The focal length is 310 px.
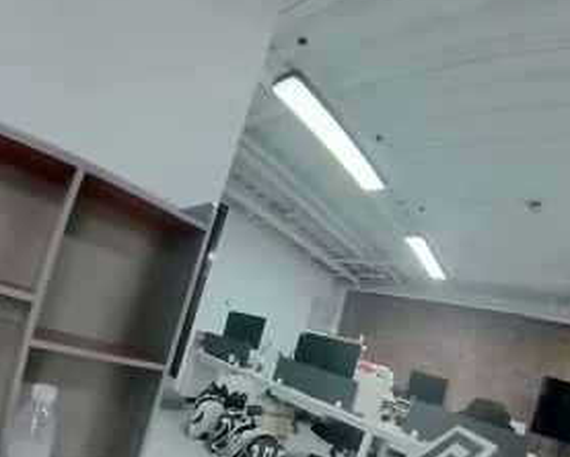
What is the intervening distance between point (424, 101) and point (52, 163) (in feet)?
7.947

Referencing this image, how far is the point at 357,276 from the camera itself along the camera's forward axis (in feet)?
16.705

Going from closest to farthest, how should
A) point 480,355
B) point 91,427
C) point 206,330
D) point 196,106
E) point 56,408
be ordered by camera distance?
point 56,408 < point 91,427 < point 196,106 < point 206,330 < point 480,355

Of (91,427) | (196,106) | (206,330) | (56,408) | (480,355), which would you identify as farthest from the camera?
(480,355)

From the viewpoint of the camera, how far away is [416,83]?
2146mm

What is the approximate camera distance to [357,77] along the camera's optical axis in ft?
7.356

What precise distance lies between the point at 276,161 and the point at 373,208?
1263 millimetres

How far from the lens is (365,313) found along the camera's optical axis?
16.830 ft

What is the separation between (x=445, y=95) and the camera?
216.2 centimetres

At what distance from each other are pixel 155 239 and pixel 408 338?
189.50 inches

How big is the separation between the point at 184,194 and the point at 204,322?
3.260m

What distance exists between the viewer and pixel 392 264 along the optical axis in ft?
15.539

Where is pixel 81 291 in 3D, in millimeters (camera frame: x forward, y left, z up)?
(486, 372, -99)

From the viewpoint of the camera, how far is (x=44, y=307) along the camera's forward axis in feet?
1.408

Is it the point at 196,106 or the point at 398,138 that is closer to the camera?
the point at 196,106

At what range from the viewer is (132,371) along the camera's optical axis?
0.530 m

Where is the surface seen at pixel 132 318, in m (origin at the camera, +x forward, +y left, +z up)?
(0.562, 0.306, -0.173)

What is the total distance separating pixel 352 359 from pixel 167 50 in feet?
7.827

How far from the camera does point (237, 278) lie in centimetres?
407.8

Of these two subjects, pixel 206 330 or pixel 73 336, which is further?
pixel 206 330

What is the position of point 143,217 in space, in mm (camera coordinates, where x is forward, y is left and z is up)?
(572, 269, 32)

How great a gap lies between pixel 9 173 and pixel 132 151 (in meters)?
0.244

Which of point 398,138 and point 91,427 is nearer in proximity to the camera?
point 91,427
